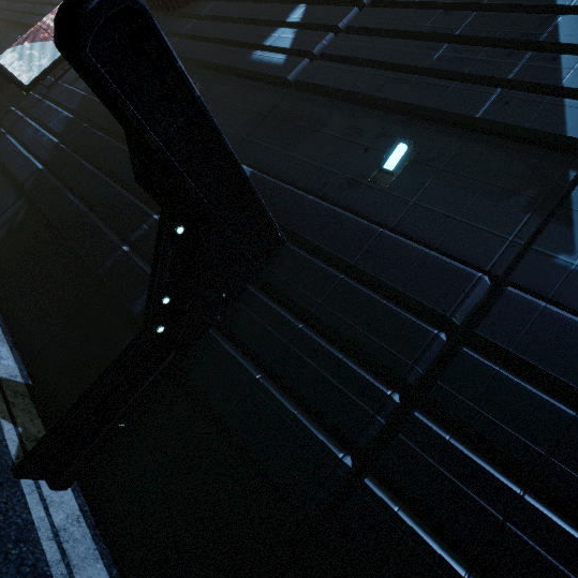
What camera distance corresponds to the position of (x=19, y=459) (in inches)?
188

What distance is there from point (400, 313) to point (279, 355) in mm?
1728

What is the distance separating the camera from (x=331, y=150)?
6.68m

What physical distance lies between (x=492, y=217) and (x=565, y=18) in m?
4.07

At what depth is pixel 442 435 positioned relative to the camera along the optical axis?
3654mm

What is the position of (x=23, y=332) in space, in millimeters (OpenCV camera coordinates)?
(-5692, 954, 7332)

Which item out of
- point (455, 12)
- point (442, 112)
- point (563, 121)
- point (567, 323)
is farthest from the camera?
point (455, 12)

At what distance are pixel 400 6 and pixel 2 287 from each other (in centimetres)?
1145

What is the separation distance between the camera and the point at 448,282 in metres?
4.43

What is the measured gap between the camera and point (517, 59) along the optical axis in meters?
5.85

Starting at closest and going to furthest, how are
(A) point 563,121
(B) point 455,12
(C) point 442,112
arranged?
(A) point 563,121 < (C) point 442,112 < (B) point 455,12

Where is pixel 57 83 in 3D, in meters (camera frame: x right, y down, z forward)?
(-8.88, -7.87, 13.44)

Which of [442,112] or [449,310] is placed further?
[442,112]

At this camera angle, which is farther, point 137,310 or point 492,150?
point 137,310

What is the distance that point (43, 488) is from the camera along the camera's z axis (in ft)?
15.2

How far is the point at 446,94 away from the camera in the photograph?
6028 mm

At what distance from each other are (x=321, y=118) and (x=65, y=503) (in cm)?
796

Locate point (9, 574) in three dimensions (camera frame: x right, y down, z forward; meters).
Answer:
(-2.86, 2.92, 3.43)

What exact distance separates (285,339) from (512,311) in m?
2.83

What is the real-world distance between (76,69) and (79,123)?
9.64m

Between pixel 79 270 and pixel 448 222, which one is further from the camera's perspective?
pixel 79 270

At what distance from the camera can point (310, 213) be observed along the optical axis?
229 inches

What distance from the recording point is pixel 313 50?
26.9ft
